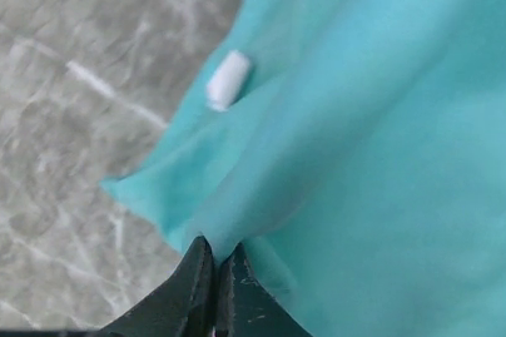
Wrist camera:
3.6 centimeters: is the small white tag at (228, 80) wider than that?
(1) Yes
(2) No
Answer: (2)
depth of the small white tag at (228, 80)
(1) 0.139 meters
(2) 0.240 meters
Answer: (2)
